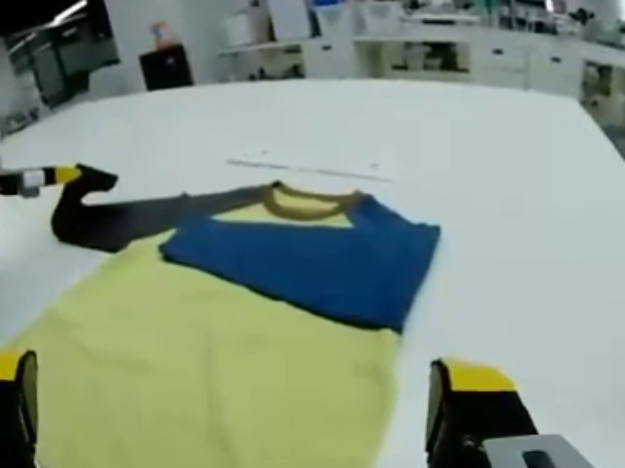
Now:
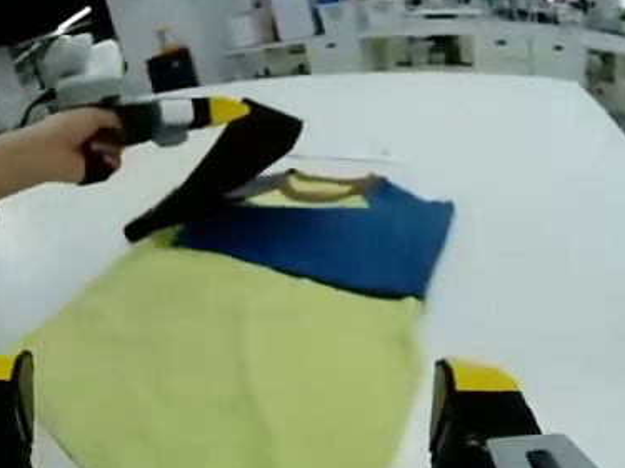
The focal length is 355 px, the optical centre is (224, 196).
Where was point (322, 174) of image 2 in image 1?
[308, 188]
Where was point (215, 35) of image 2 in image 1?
[211, 33]
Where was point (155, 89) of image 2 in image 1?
[148, 86]
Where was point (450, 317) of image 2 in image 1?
[429, 348]
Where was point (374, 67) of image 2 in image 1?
[368, 71]
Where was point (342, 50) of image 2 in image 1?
[337, 53]
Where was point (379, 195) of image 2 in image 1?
[364, 215]
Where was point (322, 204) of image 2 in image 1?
[306, 222]
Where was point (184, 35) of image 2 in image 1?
[179, 32]
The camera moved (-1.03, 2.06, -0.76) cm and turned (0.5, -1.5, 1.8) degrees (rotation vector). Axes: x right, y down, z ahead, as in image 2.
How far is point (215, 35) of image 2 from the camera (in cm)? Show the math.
In image 1: (211, 33)
Lens distortion: too large to triangulate
Depth ≈ 292.8 cm
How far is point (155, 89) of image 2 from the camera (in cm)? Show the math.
In image 1: (148, 86)
Lens distortion: too large to triangulate
Depth ≈ 293.2 cm
